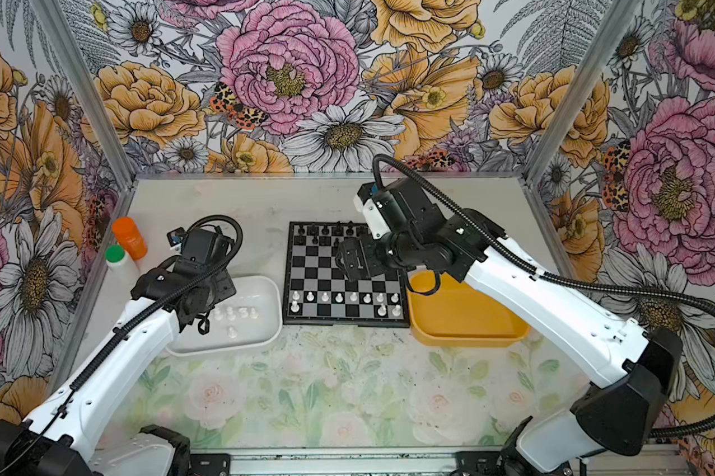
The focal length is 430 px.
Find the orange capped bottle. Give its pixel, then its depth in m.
(126, 229), 0.987 m
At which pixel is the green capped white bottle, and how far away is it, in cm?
(119, 268), 95.2 cm
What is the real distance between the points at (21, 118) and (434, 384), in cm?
97.8
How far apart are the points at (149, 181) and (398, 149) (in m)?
0.739
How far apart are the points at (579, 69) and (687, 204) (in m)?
0.422
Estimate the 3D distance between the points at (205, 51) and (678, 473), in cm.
127.2
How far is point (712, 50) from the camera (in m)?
0.725
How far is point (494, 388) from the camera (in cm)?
85.7
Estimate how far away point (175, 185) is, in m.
1.245
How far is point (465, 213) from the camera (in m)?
0.543
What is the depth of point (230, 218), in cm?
70.9
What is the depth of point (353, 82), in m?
1.059
